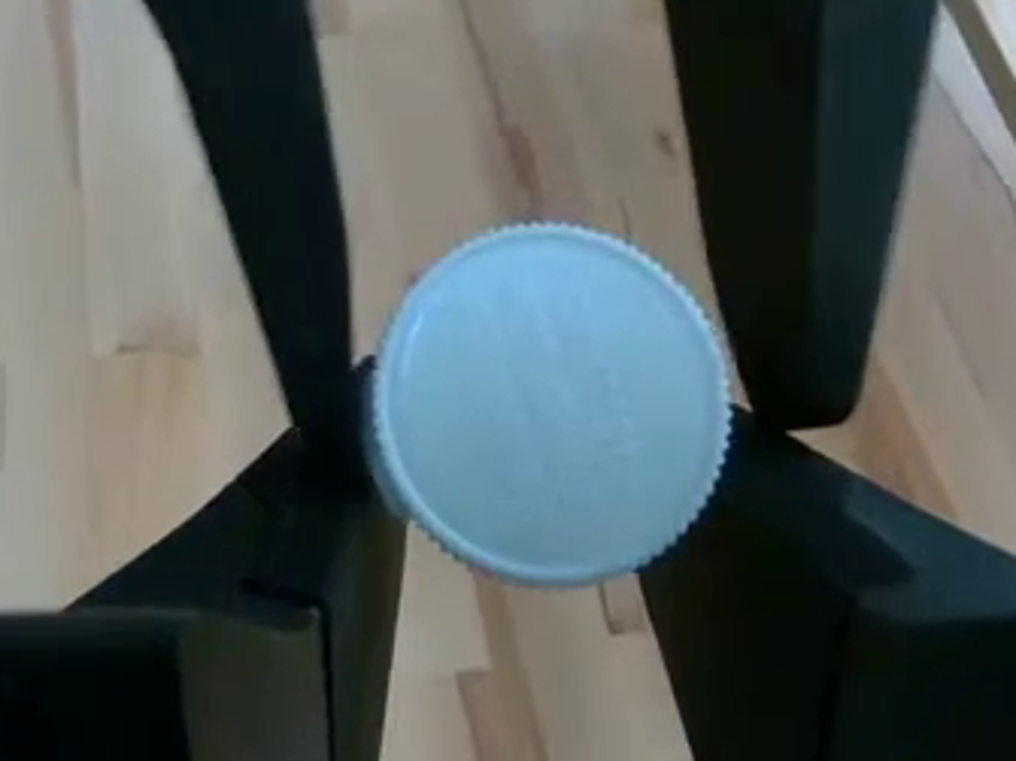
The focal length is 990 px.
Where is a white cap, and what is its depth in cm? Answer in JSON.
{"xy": [544, 398], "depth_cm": 6.9}
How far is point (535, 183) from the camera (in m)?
0.44
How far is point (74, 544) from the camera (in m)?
0.36
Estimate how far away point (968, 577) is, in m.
0.06
